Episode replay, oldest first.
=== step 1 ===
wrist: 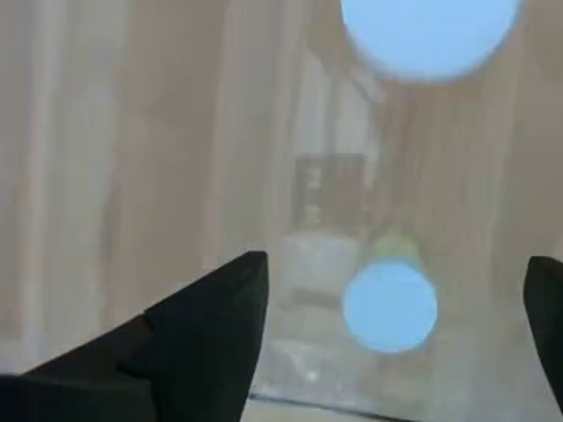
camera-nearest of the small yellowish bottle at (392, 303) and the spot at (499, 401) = small yellowish bottle at (392, 303)
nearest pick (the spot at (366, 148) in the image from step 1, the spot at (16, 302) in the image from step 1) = spot at (366, 148) in the image from step 1
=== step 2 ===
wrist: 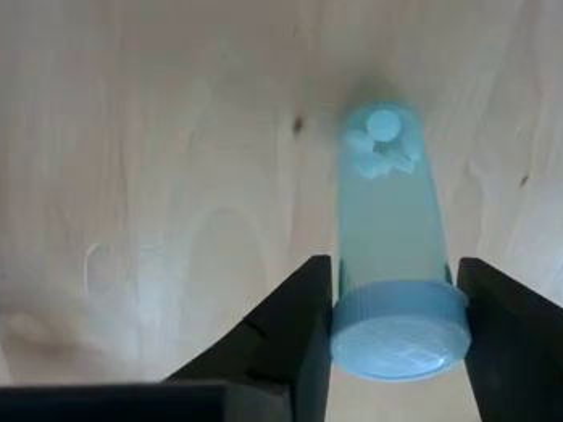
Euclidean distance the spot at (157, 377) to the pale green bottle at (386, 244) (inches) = 5
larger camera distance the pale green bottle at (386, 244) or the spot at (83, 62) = spot at (83, 62)
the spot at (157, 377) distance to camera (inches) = 8
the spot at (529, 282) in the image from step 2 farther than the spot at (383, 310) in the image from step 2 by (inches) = 4
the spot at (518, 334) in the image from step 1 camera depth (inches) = 8
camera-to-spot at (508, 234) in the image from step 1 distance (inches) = 8
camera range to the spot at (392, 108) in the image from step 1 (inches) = 8
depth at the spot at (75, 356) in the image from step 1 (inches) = 3
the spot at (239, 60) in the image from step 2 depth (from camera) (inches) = 5
